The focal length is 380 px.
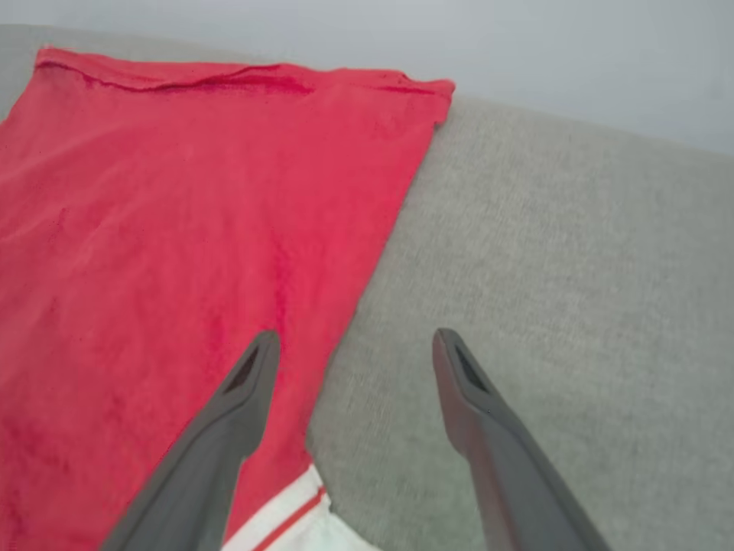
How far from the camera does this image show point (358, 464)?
177 mm

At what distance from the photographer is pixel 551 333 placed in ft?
0.672

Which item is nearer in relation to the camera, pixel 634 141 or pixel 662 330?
pixel 662 330

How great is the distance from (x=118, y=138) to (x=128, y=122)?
2.1 centimetres

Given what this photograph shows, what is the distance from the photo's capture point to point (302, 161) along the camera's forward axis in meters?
0.266

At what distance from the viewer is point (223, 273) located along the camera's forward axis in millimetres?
218

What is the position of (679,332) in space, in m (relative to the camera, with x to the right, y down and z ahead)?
(0.167, 0.030, 0.208)

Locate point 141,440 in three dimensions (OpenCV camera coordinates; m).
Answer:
(-0.110, 0.080, 0.177)

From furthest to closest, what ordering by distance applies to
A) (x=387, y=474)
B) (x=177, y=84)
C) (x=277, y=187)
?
(x=177, y=84) → (x=277, y=187) → (x=387, y=474)

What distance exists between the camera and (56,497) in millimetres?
162

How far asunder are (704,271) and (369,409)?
21.2cm

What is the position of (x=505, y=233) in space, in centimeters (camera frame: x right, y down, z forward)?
(8.4, -2.5, 23.5)

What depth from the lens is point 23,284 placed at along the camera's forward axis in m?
0.214

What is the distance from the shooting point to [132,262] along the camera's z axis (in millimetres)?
221

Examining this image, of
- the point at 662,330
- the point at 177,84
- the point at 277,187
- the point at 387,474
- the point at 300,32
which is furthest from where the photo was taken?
the point at 300,32

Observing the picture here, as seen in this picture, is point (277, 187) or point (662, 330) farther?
point (277, 187)

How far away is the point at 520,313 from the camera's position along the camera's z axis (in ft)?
0.687

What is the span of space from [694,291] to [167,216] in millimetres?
319

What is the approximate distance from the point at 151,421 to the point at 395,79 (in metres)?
0.284

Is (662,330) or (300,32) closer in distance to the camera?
(662,330)

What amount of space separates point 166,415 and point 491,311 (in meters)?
0.176

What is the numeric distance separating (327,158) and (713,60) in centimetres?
36.6

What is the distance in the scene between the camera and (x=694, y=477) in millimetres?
176
